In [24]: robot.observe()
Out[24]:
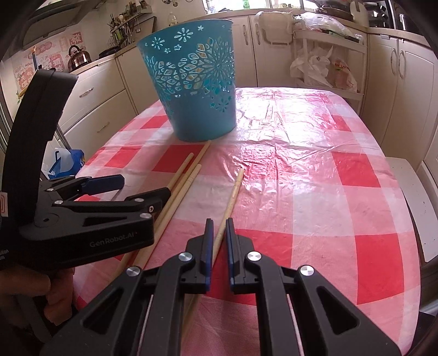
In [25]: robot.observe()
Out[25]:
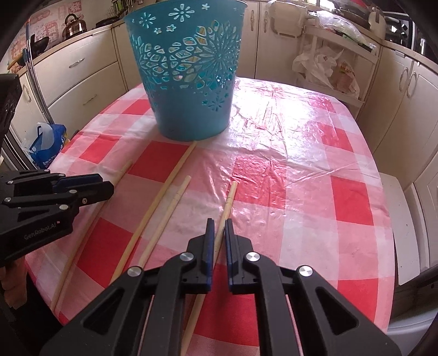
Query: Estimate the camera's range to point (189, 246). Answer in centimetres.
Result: 9.0 cm from the camera.
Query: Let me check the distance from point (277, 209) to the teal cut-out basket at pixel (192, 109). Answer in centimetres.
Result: Best guess: 12.7 cm.
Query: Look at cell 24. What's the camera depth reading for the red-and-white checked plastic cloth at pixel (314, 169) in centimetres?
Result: It's about 15.7 cm away.
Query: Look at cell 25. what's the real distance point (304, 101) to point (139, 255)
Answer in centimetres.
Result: It comes to 34.5 cm.
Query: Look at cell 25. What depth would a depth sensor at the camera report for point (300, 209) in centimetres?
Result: Depth: 13.8 cm.
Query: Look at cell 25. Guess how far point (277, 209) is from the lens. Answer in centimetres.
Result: That's 13.9 cm.
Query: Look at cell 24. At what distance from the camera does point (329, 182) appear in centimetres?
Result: Roughly 14.2 cm.
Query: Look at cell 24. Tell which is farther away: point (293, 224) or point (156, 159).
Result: The more distant is point (156, 159).
